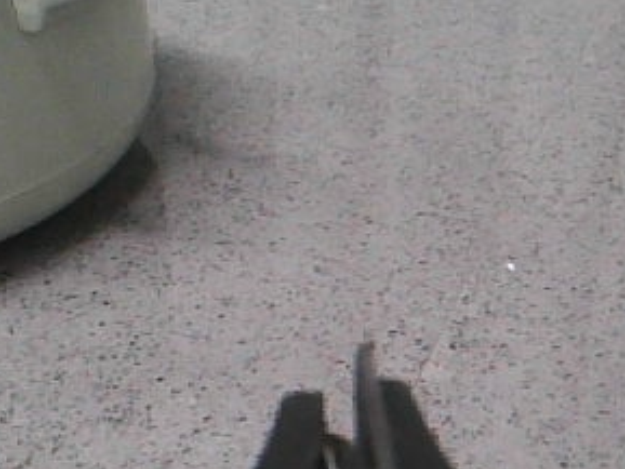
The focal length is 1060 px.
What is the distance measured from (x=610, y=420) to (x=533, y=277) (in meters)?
0.077

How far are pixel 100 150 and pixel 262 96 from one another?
134 millimetres

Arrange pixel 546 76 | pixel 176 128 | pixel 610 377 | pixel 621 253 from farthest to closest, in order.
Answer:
pixel 546 76 > pixel 176 128 > pixel 621 253 > pixel 610 377

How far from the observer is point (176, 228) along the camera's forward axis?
1.439 feet

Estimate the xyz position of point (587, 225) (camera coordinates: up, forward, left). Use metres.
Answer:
(0.004, 0.445, -0.115)

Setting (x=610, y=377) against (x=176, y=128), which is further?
(x=176, y=128)

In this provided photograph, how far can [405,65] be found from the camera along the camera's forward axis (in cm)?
56.6

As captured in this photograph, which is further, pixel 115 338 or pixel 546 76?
pixel 546 76

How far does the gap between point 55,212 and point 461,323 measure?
175 mm

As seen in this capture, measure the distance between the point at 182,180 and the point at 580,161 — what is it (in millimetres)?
182

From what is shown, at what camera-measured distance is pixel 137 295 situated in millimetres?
403

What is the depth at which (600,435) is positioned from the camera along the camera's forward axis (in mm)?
348

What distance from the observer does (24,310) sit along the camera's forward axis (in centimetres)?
39.5

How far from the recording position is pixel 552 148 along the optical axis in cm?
49.8

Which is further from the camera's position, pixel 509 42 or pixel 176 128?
pixel 509 42

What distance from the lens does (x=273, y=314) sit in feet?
1.294

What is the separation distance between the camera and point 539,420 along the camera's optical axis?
353 mm

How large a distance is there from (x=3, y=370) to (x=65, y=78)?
106 mm

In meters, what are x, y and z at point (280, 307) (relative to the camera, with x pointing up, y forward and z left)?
(-0.027, 0.398, 0.012)

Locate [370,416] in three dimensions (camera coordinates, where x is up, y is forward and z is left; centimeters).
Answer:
(-1.8, 10.7, -0.6)

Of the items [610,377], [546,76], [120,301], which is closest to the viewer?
[610,377]

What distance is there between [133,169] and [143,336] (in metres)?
0.114

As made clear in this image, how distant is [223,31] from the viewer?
1.963 feet
